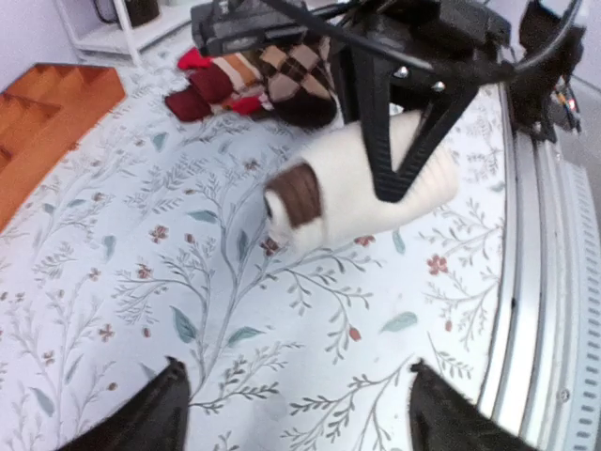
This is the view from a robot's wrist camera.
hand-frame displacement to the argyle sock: right: 0 cm; up: 9 cm; forward: 28 cm
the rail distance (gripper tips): 25 cm
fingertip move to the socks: right: 2 cm; up: 4 cm; forward: 7 cm
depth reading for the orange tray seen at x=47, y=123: 28 cm
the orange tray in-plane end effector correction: left: 29 cm; up: 7 cm
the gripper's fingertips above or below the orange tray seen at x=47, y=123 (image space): below
